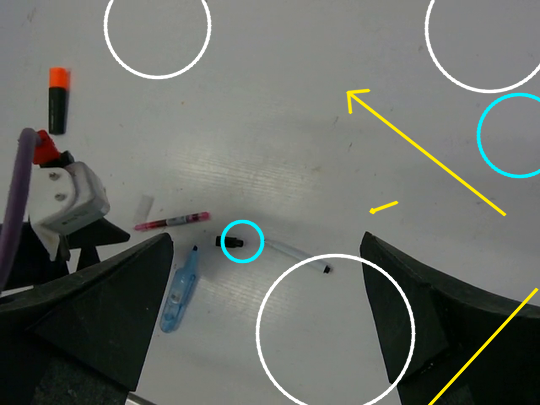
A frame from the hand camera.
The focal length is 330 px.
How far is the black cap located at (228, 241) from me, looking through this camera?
40.9 cm, roughly.
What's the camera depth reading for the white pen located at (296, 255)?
Roughly 38.8 cm from the viewpoint.
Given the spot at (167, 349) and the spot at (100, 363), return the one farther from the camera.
The spot at (167, 349) is more distant.
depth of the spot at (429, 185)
The spot at (429, 185) sits about 35.4 cm away.
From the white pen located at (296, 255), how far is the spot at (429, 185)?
roughly 16.6 cm
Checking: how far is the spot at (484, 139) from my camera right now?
Around 34.2 cm.
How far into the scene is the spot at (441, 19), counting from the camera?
Its depth is about 36.6 cm.
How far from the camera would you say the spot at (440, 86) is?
Roughly 36.0 cm from the viewpoint.
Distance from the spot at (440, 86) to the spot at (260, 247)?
27.3 cm
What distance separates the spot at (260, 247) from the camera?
It's roughly 40.5 cm from the lens.
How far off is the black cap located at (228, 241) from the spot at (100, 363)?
Around 31.8 cm, point to point.
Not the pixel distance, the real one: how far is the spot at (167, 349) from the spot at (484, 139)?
~45.3 cm
